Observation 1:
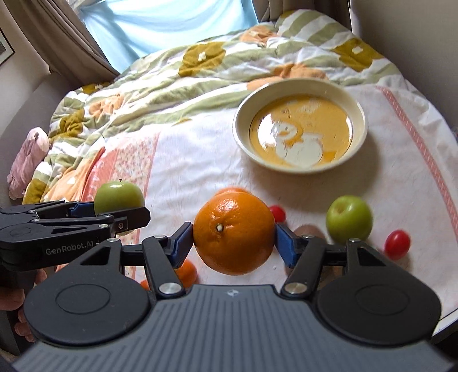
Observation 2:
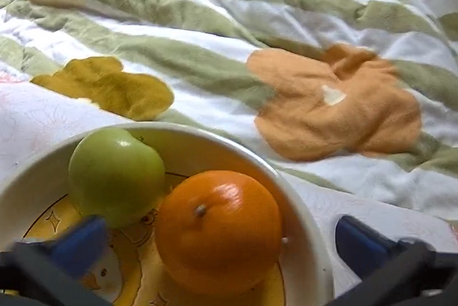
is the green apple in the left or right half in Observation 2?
left
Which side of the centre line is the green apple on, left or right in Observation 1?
right
